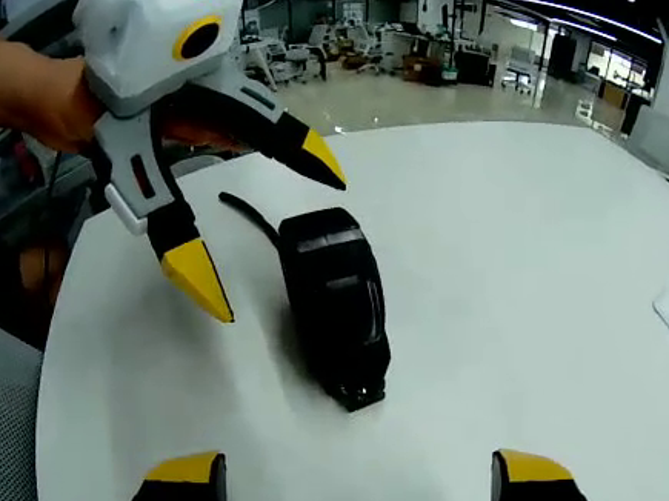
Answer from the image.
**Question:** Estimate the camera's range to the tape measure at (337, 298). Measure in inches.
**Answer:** 5.8 in.

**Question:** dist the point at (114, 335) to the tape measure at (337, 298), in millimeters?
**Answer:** 207 mm.

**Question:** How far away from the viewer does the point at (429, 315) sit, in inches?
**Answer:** 8.7 in.

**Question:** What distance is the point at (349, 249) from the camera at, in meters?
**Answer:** 0.155 m.

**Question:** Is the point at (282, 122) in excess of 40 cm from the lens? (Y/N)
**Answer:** N.

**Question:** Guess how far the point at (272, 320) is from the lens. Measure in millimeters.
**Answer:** 226 mm.

